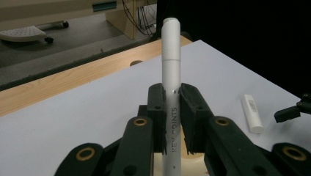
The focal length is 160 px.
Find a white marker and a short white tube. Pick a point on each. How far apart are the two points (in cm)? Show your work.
White marker: pixel (170, 66), depth ≈ 9.0 cm
Short white tube: pixel (252, 113), depth ≈ 32.3 cm
Gap across the image ≈ 20.0 cm
Depth gap = 32.3 - 9.0 = 23.3 cm
Straight-line distance = √(gap across the image² + depth gap²) = √(20.0² + 23.3²) = 30.7 cm
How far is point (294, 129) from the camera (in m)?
0.329
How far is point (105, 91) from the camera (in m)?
0.354
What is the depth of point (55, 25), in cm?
174.9
